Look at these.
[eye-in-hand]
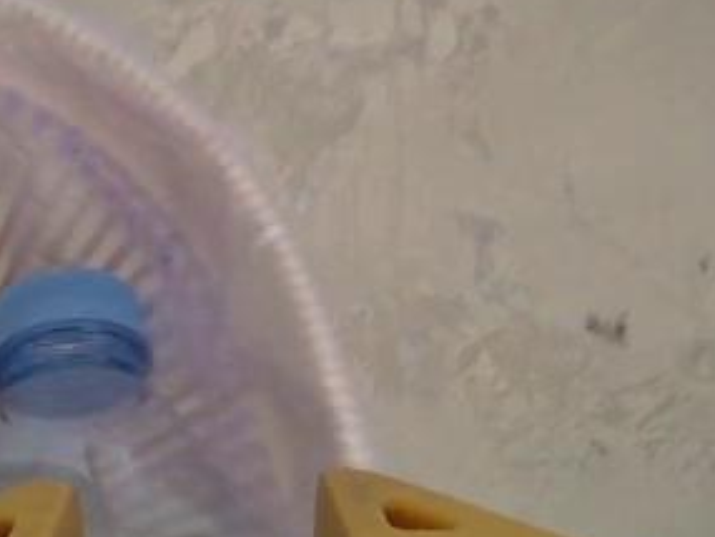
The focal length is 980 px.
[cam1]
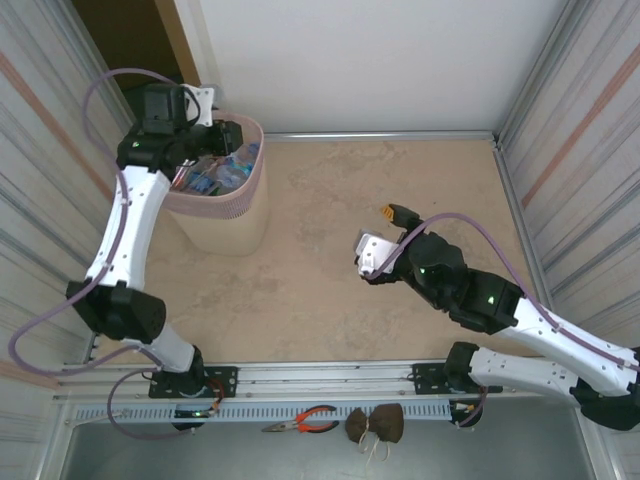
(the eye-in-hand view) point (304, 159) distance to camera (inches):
21.7
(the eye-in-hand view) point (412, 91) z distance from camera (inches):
24.0
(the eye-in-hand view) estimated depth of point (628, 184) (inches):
26.2
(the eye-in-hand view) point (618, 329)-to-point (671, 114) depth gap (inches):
4.0
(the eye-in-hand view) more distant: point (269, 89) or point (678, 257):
point (678, 257)
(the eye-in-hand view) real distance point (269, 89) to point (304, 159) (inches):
1.9
